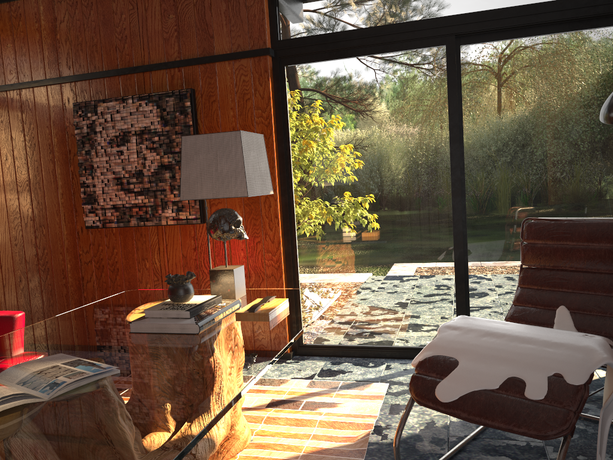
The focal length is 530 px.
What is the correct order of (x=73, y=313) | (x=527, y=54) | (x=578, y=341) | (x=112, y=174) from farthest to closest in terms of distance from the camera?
(x=112, y=174) > (x=527, y=54) > (x=73, y=313) > (x=578, y=341)

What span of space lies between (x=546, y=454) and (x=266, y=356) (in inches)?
51.6

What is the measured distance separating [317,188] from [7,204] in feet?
7.78

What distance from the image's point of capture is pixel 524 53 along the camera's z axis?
3.00 m

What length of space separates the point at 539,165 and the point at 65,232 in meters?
3.20

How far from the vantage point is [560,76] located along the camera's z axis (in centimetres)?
296

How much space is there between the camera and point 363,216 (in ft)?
10.8

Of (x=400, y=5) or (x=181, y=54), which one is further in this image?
(x=181, y=54)

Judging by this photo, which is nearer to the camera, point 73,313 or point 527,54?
point 73,313

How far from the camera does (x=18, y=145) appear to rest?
3867 millimetres

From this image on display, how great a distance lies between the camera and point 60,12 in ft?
12.0

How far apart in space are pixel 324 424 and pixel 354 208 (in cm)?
136

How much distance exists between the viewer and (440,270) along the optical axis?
321 centimetres

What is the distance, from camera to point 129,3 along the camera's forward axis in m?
3.50

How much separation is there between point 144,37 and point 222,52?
57cm

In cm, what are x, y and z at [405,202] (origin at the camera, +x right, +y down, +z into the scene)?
(60, -17, 322)

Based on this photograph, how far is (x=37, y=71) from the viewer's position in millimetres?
3754

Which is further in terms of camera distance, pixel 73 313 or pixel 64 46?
pixel 64 46

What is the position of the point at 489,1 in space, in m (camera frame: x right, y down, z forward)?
(1.03, -1.28, 2.98)

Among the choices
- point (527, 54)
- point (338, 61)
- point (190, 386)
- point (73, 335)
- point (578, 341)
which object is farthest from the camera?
point (338, 61)

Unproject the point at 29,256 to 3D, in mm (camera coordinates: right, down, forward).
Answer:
(-2057, 193, 3945)

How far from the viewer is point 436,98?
3114mm

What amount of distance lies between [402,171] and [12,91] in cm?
284
